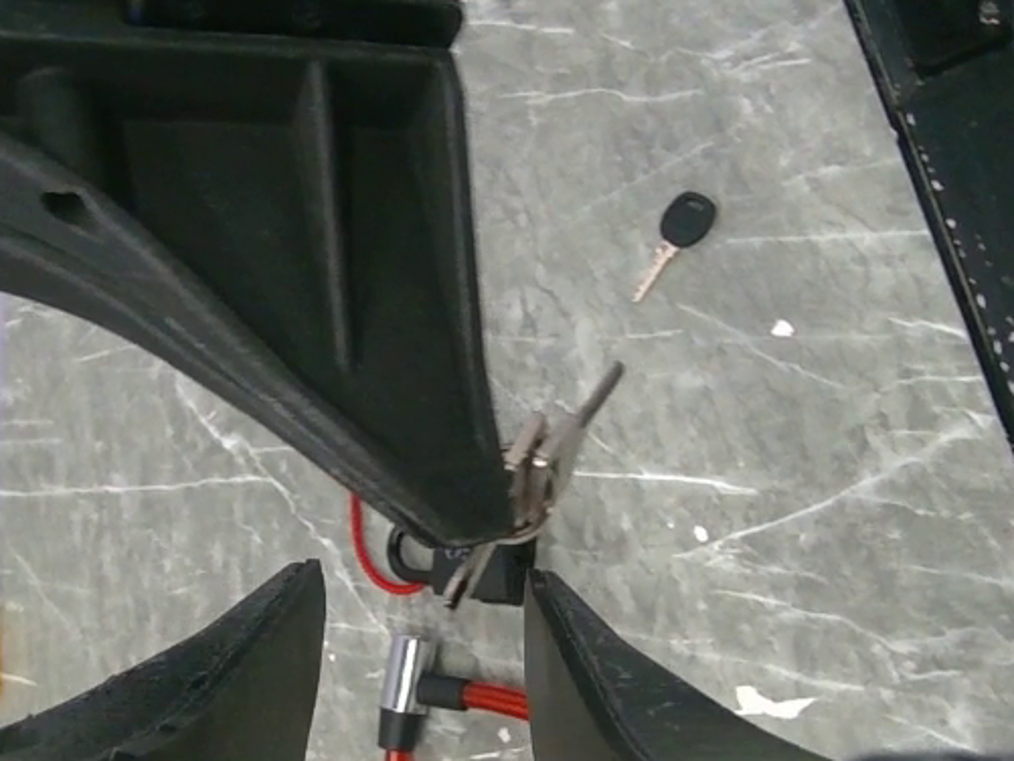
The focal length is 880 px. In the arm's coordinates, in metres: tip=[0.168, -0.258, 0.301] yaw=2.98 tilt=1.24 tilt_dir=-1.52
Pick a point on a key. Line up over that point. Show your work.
Key: at (689, 217)
Going straight down, the gripper lands at: (790, 689)
Offset right in the image ≈ -0.025 m
Offset up in the image ≈ 0.242 m
Image right, in the arm's axes = (cos(yaw), sin(yaw)) = (cos(2.98), sin(2.98)) = (-0.987, 0.161)
Image up, in the arm's axes = (-sin(yaw), cos(yaw)) = (-0.161, -0.987)
Move = offset right * image right + offset up * image up = -0.025 * (-0.987, 0.161) + 0.242 * (-0.161, -0.987) = (-0.014, -0.243) m
Target = tip + move = (0.168, -0.258) + (-0.014, -0.243) = (0.154, -0.501) m
Length of the move = sqrt((-0.014)^2 + (-0.243)^2) = 0.243 m
Lined up already (within 0.02 m)? 0.243 >= 0.02, so no
